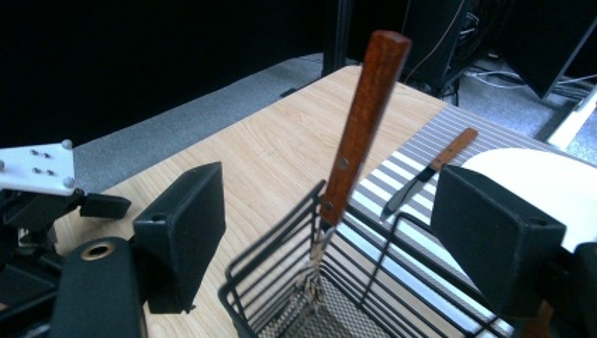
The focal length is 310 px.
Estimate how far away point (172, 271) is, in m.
0.067
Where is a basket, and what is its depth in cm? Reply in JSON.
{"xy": [345, 295], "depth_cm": 25.3}
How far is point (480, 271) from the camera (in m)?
0.079
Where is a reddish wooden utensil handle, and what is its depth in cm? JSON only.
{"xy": [389, 48], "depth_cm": 12.1}
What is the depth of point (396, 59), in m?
0.122
